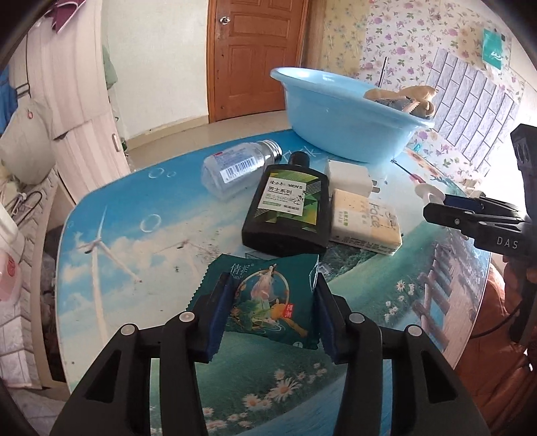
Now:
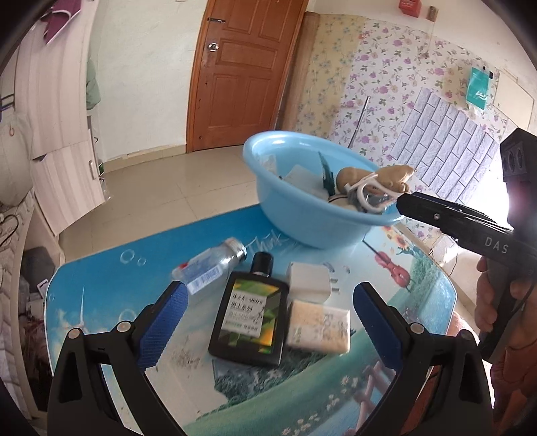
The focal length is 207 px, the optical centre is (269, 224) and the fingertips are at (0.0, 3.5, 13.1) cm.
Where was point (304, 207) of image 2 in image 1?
[337, 108]
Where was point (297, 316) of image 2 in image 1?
[341, 201]
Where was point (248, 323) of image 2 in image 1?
[288, 203]
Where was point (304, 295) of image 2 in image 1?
[345, 187]
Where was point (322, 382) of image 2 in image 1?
[375, 285]
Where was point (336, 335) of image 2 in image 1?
[386, 223]
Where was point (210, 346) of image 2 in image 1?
[245, 227]
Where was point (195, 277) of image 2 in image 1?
[228, 165]
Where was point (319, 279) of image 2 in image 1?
[359, 174]
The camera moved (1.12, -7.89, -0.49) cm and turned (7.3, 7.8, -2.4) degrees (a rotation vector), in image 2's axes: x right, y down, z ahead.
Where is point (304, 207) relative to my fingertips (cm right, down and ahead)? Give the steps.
In image 1: (337, 108)
Lens distortion: too large to triangulate
Depth ≈ 20.7 cm
Right of the camera = (x - centre x) × depth / focal length = (304 - 269) × 20.7 / 207 = 3.5 cm
Down from the camera = (y - centre y) × depth / focal length = (207 - 224) × 20.7 / 207 = -1.7 cm
Offset = (right, down, depth) - fingertips = (3.5, -1.7, 20.7) - (0.0, 3.5, 13.1) = (3.5, -5.2, 7.6) cm
Is that point where the fingertips would close? no
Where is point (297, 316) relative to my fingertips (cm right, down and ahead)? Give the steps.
In image 1: (341, 201)
Lens distortion: too large to triangulate
Depth ≈ 17.3 cm
Right of the camera ≈ 2.5 cm
Down from the camera ≈ 8.2 cm
Offset = (right, down, depth) - fingertips = (2.5, 8.2, 17.3) - (0.0, 3.5, 13.1) = (2.5, 4.7, 4.2) cm
Is that point where the fingertips would close? no
